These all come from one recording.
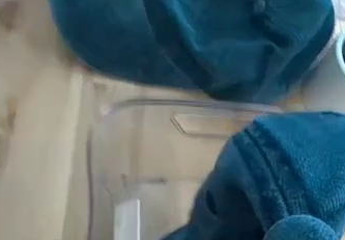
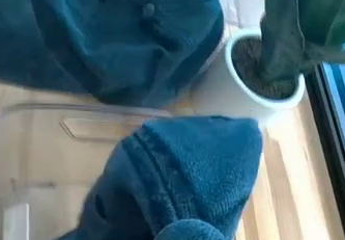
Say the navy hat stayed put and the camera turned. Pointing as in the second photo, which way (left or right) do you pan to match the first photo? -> left
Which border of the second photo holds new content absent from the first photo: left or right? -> right
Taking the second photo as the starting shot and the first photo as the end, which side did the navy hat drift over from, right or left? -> left
